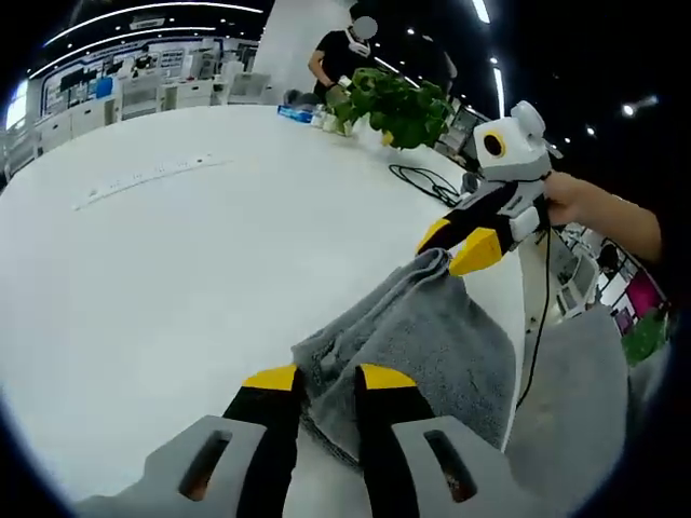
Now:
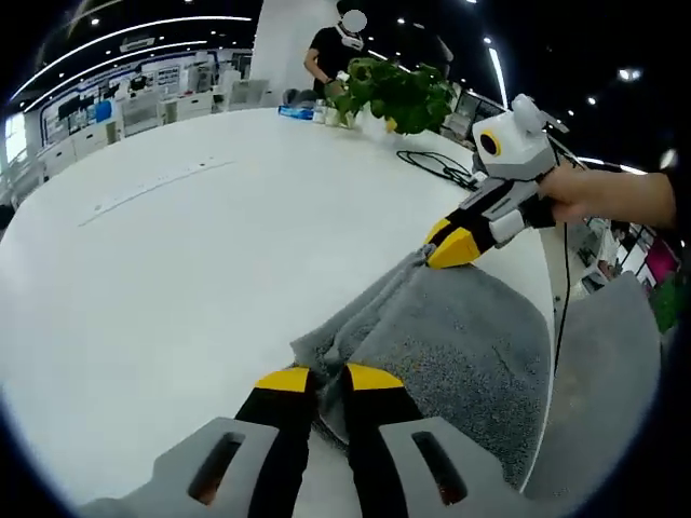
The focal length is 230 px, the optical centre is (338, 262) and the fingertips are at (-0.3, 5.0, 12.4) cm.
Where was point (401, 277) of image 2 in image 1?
[398, 290]
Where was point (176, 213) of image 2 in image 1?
[174, 209]
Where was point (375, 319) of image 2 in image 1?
[370, 330]
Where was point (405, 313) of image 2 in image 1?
[400, 326]
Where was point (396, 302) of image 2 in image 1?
[392, 314]
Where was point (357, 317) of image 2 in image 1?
[358, 325]
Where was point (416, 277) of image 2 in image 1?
[411, 291]
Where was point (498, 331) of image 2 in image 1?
[474, 353]
